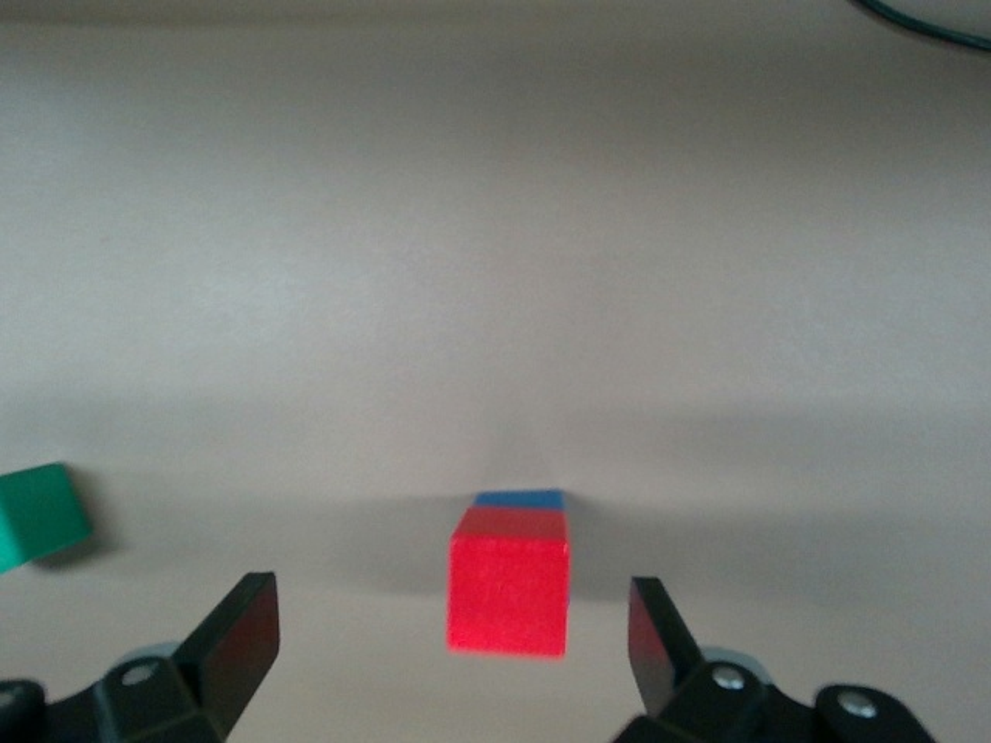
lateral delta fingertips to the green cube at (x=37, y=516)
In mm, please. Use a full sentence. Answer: The off-center distance of the green cube at (x=37, y=516) from the gripper centerline is 245 mm left.
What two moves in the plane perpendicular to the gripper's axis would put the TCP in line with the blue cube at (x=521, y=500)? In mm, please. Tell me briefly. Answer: Shift 24 mm right and 27 mm down.
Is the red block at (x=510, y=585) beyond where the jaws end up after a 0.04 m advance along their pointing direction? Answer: Yep.
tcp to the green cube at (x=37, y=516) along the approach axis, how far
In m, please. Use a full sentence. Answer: The forward distance from the fingertips along the gripper's axis to the green cube at (x=37, y=516) is 0.166 m.
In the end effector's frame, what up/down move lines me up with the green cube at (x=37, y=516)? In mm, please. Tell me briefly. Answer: Go 39 mm down.
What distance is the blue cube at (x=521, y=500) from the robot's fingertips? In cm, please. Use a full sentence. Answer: The gap between the jaw tips and the blue cube at (x=521, y=500) is about 16.1 cm.
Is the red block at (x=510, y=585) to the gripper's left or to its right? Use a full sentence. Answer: To grasp the red block at (x=510, y=585), the jaws have to slide right.
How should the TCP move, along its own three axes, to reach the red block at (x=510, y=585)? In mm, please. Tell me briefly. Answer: Move 16 mm right, 40 mm down and 85 mm forward.
